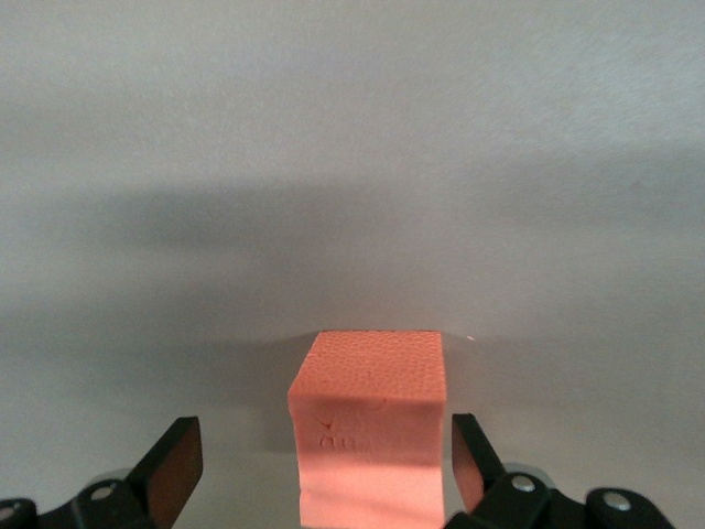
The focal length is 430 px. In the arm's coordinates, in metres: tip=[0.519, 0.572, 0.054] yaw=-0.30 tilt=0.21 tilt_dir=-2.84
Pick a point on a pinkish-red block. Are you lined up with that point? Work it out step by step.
Pinkish-red block: at (368, 388)
Spot straight below the gripper: (327, 421)
Error right in the picture ≈ 0.016 m
Error up in the picture ≈ 0.017 m
Picture right, in the arm's axes = (cos(yaw), sin(yaw)) = (cos(-0.30), sin(-0.30)) = (0.955, -0.296)
Picture up, in the arm's axes = (-sin(yaw), cos(yaw)) = (0.296, 0.955)
Move = error right × picture right + error up × picture up = 0.016 × (0.955, -0.296) + 0.017 × (0.296, 0.955) = (0.020, 0.011) m
Target = tip + move = (0.519, 0.572) + (0.020, 0.011) = (0.539, 0.583) m
Distance to move = √(0.020² + 0.011²) = 0.023 m
Lined up (within 0.02 m)? 0.023 ≥ 0.02, so no
